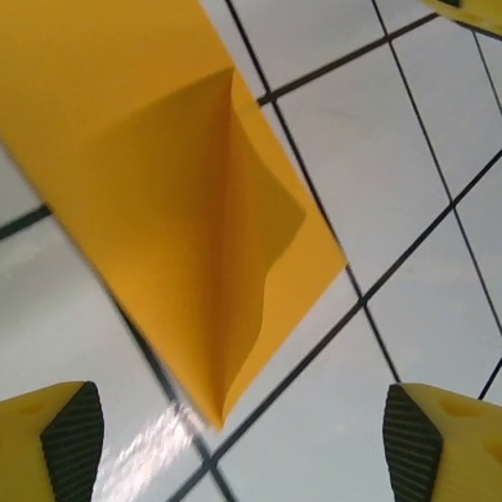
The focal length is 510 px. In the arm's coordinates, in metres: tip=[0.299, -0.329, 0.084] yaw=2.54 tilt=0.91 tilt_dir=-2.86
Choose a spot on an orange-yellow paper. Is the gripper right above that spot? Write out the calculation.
Orange-yellow paper: at (62, 14)
Going straight down, the gripper lands at: (85, 373)
Offset right in the picture ~ -0.016 m
Offset up in the picture ~ 0.110 m
Picture right, in the arm's axes = (cos(yaw), sin(yaw)) = (cos(2.54), sin(2.54)) = (-0.824, 0.566)
Picture up, in the arm's axes = (-sin(yaw), cos(yaw)) = (-0.566, -0.824)
Move = offset right * picture right + offset up * picture up = -0.016 * (-0.824, 0.566) + 0.110 * (-0.566, -0.824) = (-0.049, -0.100) m
Target = tip + move = (0.299, -0.329) + (-0.049, -0.100) = (0.250, -0.429) m
Length of the move = sqrt((-0.049)**2 + (-0.100)**2) = 0.111 m
Lined up (within 0.02 m)? 0.111 >= 0.02, so no
